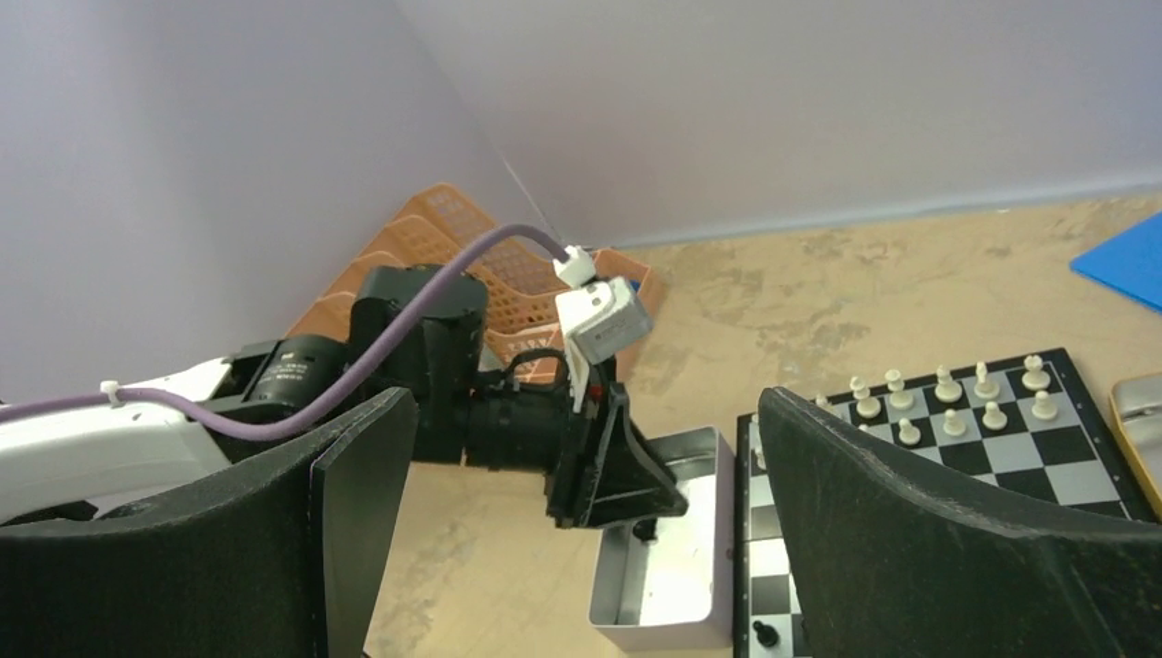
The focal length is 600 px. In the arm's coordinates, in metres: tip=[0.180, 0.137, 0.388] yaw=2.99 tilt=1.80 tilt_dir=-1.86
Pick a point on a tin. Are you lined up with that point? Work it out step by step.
Tin: at (665, 584)
Where the gripper would land if lowered straight down: below the image
Error right in the image ≈ -0.147 m
Error up in the image ≈ 0.188 m
Image right, in the arm's axes = (cos(yaw), sin(yaw)) = (cos(2.99), sin(2.99)) = (-0.989, 0.151)
Image up, in the arm's axes = (-sin(yaw), cos(yaw)) = (-0.151, -0.989)
Move = error right * image right + error up * image up = -0.147 * (-0.989, 0.151) + 0.188 * (-0.151, -0.989) = (0.117, -0.208) m
Goal = tip + move = (0.180, 0.137) + (0.117, -0.208) = (0.297, -0.071) m
Distance to move = sqrt(0.117^2 + (-0.208)^2) = 0.239 m
Lined up (within 0.02 m)? 0.239 >= 0.02, so no
